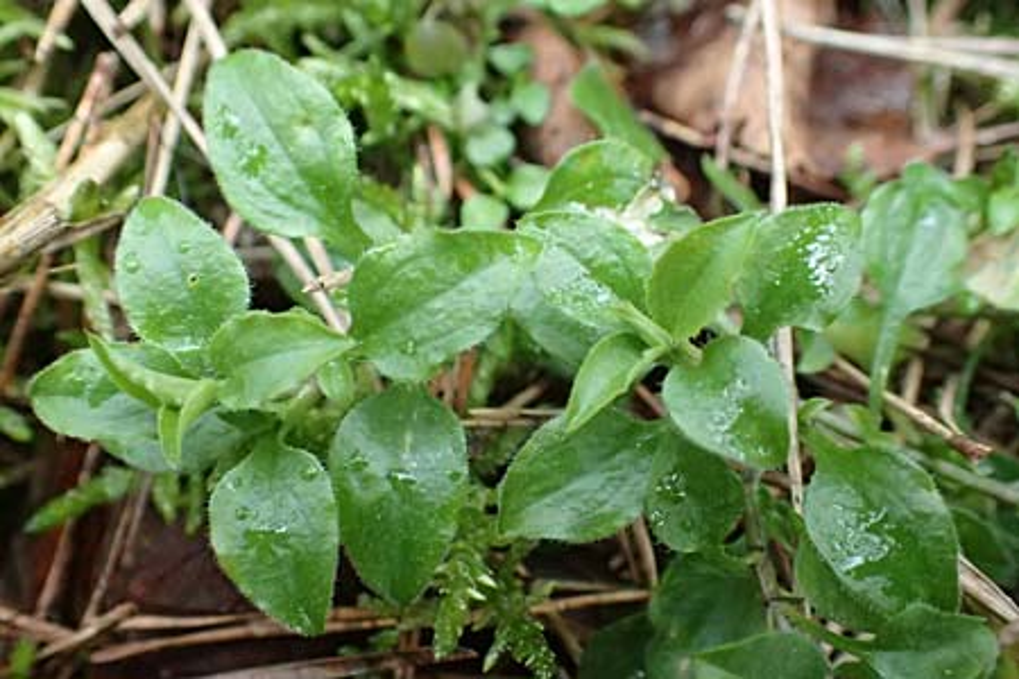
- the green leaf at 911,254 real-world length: 2.5 centimeters
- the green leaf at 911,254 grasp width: 1.0 centimeters
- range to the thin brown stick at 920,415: 19.3 centimeters
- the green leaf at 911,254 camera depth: 19.6 centimeters
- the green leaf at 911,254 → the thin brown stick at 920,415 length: 1.7 centimeters
